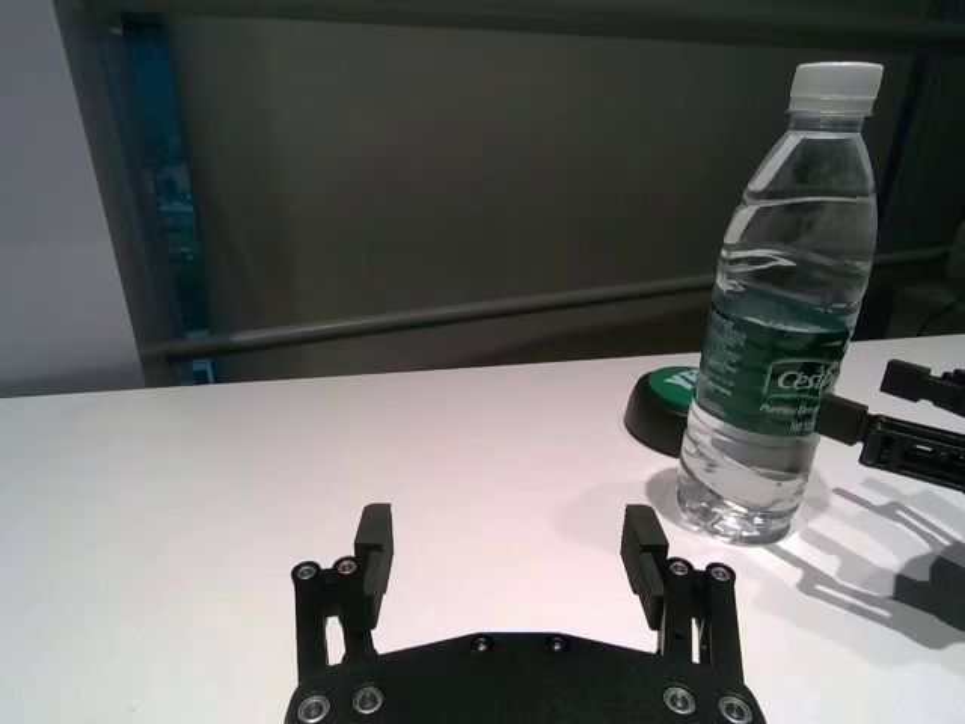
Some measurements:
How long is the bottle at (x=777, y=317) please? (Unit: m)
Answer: Roughly 0.234 metres
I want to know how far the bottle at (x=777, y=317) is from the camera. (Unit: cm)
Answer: Roughly 26.9 centimetres
